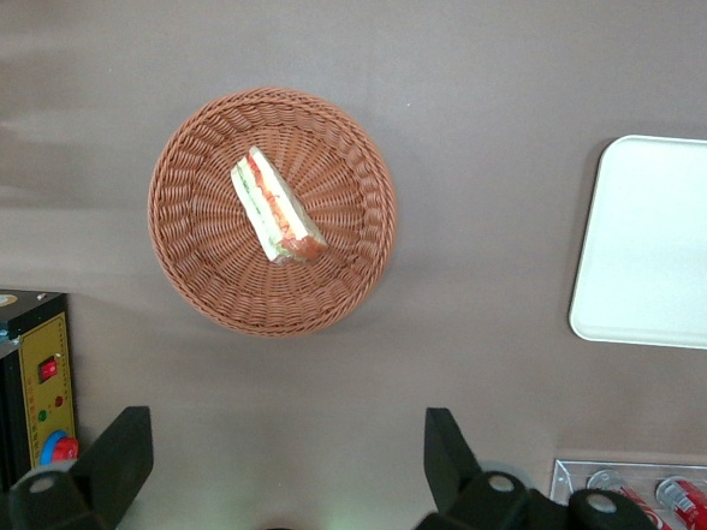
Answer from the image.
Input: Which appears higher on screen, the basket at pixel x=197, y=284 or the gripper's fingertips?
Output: The basket at pixel x=197, y=284
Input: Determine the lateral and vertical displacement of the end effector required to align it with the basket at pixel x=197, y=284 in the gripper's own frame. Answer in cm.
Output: left 15, then down 4
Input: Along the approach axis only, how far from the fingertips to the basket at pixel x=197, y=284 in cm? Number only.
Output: 42
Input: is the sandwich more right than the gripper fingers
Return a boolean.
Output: False
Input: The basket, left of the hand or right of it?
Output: left
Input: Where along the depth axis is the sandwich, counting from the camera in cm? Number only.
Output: 50
